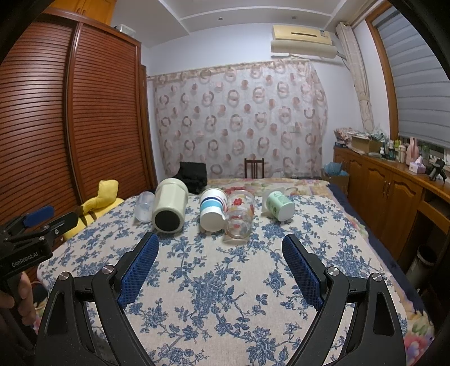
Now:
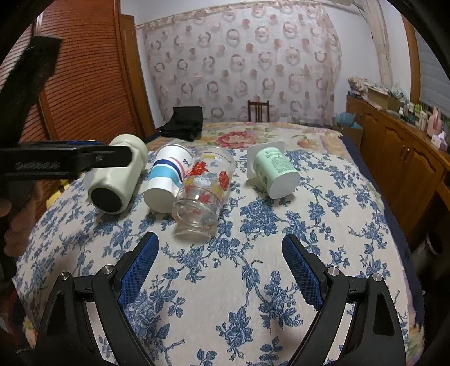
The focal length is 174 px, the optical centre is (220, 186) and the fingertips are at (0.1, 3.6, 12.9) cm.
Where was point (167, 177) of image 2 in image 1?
[217, 206]
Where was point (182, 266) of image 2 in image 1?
[233, 256]
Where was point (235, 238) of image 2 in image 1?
[262, 240]
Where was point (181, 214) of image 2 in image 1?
[230, 227]
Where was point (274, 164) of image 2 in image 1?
[279, 199]
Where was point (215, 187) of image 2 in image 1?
[249, 211]
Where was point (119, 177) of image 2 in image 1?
[179, 205]
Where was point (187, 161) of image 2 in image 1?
[225, 199]
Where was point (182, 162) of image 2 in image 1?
[223, 200]
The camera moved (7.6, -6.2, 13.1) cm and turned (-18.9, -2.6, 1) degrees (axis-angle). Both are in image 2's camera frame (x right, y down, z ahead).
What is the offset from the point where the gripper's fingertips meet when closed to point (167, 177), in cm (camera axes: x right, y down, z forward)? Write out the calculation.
Match in image 1: (217, 206)
Lens distortion: small
Without the rotation = (217, 206) rotated by (18.9, 2.6, -1) degrees = (225, 148)
Parallax in x = 225 − 167 = 58 px
Pixels from centre = 225 − 220 = 5 px
Depth = (focal length × move right − pixels from centre × move ahead) ÷ parallax = (174 × 7.6 − 5 × 13.1) ÷ 58 = (1322.4 − 65.5) ÷ 58 = 1256.9 ÷ 58 = 21.7 cm
Right of the camera ≈ -6.8 cm
Down from the camera ≈ -1.2 cm
Offset = (right, down, depth) − fingertips = (-6.8, -1.2, 21.7) − (0.1, 3.6, 12.9) = (-6.9, -4.8, 8.8) cm
Between the fingers? no
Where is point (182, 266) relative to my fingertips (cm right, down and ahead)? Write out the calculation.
Match in image 1: (233, 256)
Lens distortion: small
Without the rotation = (233, 256) rotated by (18.9, 2.6, -1) degrees = (240, 195)
Parallax in y = 195 − 266 = -71 px
Pixels from centre = 195 − 186 = 9 px
Depth = (focal length × move down − pixels from centre × move ahead) ÷ parallax = (174 × (-6.2) − 9 × 13.1) ÷ (-71) = (-1078.8 − 117.9) ÷ (-71) = -1196.7 ÷ (-71) = 16.9 cm
Right of the camera ≈ -4.1 cm
Down from the camera ≈ 8.5 cm
Offset = (right, down, depth) − fingertips = (-4.1, 8.5, 16.9) − (0.1, 3.6, 12.9) = (-4.2, 4.9, 4.0) cm
Between the fingers? no
